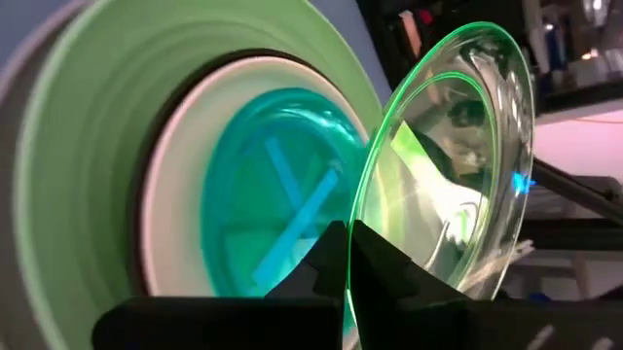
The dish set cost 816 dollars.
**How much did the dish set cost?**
816 dollars

**What's the depth of pixel [237, 101] in this frame (millimeters)?**
about 159 millimeters

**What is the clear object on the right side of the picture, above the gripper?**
It is a transparent dish, like a bowl or plate, with a bright green rim.

**Guess how far pixel [57, 299] is from the lens. [millimeters]**
about 96 millimeters

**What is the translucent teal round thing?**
A bowl or dish

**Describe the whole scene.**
A dark gripper is at a clear dish with a green glowing rim. To its left, round dishes in green, white and translucent teal are stacked inside one another. The background on the right is a cluttered, blurry room.

**Need depth of the point near [458, 166] from the camera. [millimeters]**
about 170 millimeters

**How far is pixel [245, 239] to the point near [458, 166] (millimeters)?**
about 120 millimeters

